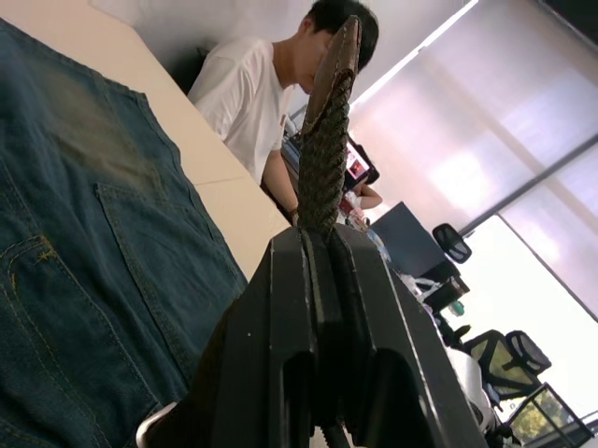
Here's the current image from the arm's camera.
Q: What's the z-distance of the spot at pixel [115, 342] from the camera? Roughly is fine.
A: ~23 centimeters.
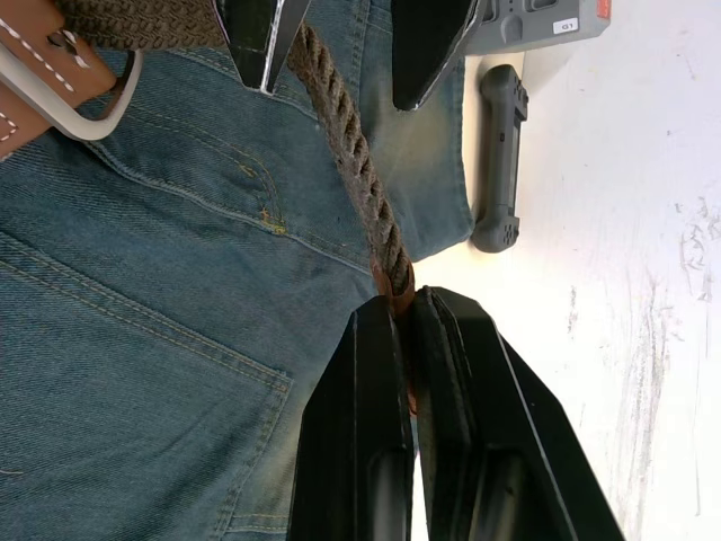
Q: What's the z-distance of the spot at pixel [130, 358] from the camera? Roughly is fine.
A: ~19 centimeters.
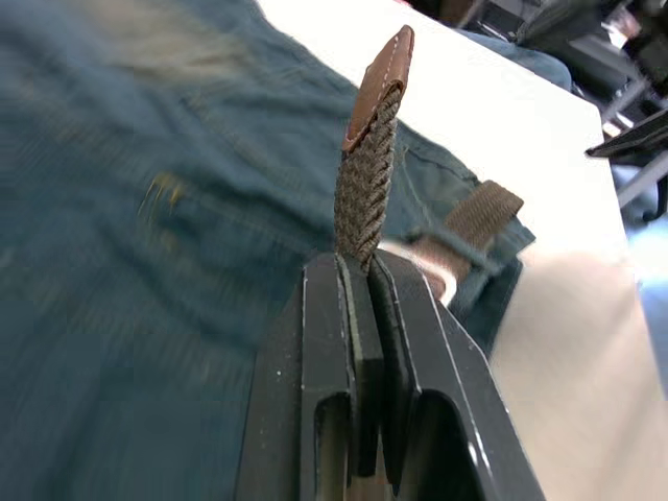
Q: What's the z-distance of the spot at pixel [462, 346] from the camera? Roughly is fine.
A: ~6 centimeters.
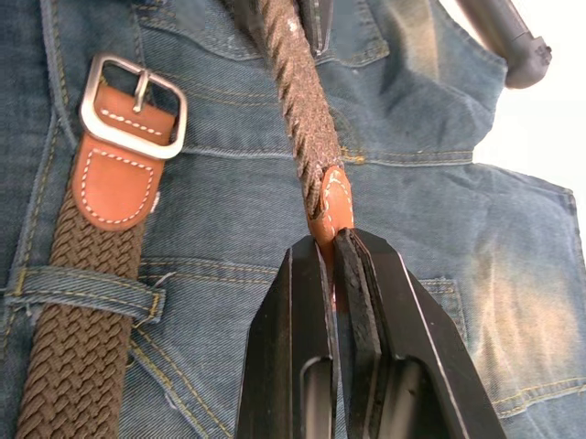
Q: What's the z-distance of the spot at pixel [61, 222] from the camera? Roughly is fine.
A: ~13 centimeters.
